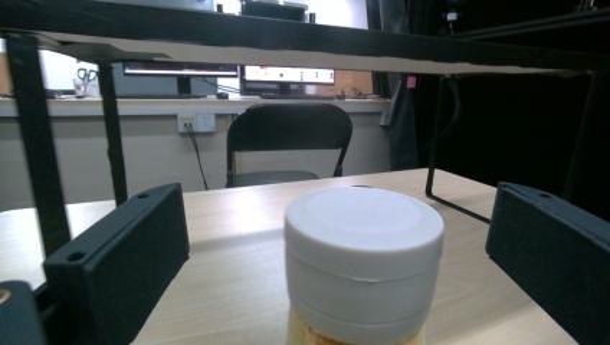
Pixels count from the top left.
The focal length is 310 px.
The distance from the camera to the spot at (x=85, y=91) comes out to one hundred fifty-two centimetres.
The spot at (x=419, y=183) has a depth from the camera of sixty-three centimetres.
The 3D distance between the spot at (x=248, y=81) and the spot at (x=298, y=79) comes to thirty-one centimetres.
